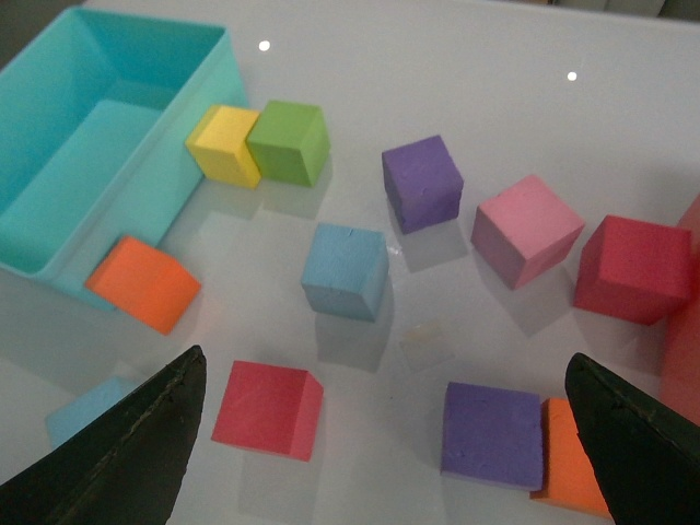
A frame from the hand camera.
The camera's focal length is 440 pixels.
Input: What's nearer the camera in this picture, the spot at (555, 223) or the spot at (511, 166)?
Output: The spot at (555, 223) is closer.
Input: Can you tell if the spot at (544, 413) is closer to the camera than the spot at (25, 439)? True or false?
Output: True
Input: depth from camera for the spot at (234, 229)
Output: Somewhere near 46.1 centimeters.
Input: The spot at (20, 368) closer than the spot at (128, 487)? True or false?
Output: False
